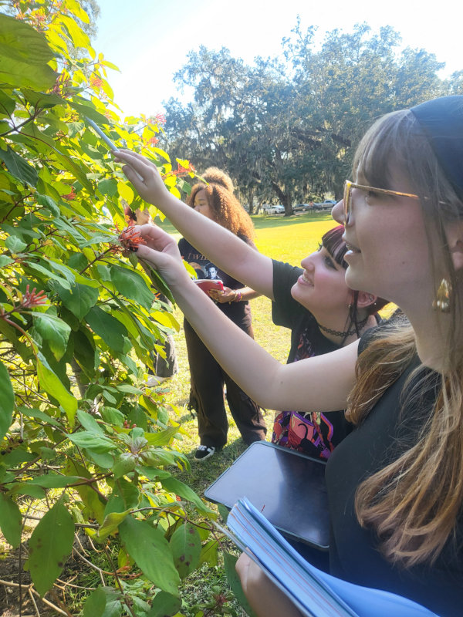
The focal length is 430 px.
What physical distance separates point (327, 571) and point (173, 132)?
4085 centimetres

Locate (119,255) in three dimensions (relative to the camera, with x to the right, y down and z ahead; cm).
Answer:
(-31, -15, 120)

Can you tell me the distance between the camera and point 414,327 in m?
1.01

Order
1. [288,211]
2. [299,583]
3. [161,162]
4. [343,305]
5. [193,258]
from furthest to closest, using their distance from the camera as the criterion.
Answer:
[288,211], [193,258], [161,162], [343,305], [299,583]

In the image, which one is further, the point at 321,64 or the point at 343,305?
the point at 321,64

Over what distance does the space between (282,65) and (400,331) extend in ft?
151

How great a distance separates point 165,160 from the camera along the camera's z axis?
6.88 feet

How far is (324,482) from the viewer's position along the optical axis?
53.5 inches

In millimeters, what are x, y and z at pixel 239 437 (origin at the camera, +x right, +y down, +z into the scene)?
(69, 1101, 3701)

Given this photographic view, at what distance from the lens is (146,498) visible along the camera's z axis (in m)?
1.11

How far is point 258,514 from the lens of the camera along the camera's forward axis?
2.18 feet

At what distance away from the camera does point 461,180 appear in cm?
83

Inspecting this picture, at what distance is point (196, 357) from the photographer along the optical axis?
327 centimetres

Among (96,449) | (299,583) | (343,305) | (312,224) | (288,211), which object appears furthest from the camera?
(288,211)

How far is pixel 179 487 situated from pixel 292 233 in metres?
19.4

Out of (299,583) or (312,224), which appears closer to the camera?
(299,583)

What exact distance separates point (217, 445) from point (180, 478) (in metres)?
0.48

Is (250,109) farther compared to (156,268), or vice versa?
(250,109)

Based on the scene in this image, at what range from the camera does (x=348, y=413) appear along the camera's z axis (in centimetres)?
119

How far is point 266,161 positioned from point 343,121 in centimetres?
707

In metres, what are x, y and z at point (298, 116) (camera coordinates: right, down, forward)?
(5.79, -16.65, 37.72)

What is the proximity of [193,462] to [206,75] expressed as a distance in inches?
1714

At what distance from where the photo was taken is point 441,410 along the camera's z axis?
2.98ft
